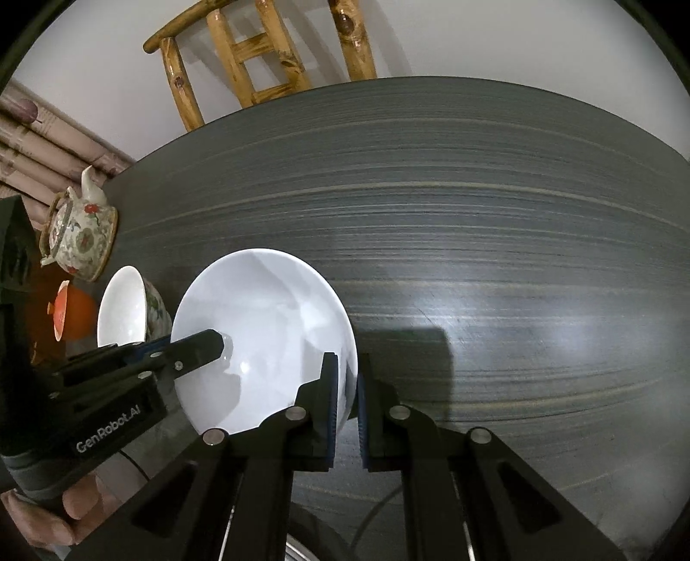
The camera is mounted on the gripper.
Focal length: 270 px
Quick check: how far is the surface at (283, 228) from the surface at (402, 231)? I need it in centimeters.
9.2 centimeters
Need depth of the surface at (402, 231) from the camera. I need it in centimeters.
17.9 centimeters
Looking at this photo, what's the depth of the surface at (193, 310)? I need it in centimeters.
13.9 centimeters
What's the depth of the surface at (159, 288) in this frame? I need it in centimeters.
23.5 centimeters
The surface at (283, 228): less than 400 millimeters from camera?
yes
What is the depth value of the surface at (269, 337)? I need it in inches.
6.2 inches
